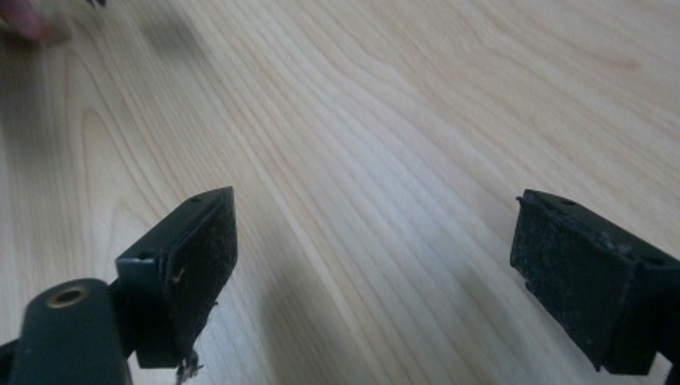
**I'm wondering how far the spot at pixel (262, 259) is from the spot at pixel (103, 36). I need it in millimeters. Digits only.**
159

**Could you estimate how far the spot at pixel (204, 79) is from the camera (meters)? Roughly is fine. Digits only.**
0.17

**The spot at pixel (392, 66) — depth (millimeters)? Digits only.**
166

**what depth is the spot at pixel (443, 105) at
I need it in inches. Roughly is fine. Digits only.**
6

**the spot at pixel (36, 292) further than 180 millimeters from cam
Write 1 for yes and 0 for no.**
0

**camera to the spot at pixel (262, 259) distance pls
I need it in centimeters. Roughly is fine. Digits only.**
12

